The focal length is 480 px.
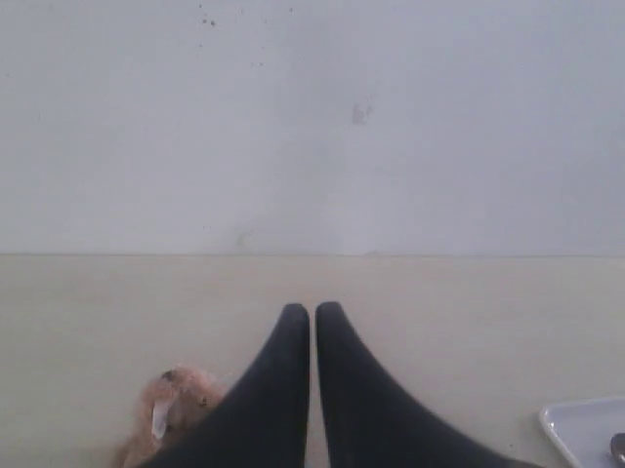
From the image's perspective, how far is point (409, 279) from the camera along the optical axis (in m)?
0.69

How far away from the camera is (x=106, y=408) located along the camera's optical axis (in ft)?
1.43

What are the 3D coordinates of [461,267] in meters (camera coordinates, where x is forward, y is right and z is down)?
(0.742, 0.232, 0.085)

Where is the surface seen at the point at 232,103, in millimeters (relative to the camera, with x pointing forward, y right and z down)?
(549, -89, -124)

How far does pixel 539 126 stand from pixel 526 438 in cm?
38.9

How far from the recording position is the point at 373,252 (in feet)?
2.32

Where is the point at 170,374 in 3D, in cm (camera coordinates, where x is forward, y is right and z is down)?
(36.0, -10.4, 12.1)

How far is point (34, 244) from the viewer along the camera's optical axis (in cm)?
59.4

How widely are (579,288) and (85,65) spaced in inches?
29.56

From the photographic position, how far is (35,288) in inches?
21.81

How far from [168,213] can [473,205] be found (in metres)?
0.42

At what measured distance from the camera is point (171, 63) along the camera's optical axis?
0.51m

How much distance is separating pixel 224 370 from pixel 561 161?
0.54m

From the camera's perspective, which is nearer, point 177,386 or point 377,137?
point 177,386

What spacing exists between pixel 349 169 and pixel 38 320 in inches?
15.52

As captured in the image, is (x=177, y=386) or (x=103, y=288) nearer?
(x=177, y=386)

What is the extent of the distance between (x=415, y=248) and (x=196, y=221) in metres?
0.32

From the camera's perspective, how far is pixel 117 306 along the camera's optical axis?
55.0 cm

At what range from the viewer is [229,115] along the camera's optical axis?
55.5 cm

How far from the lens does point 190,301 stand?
57.7 centimetres
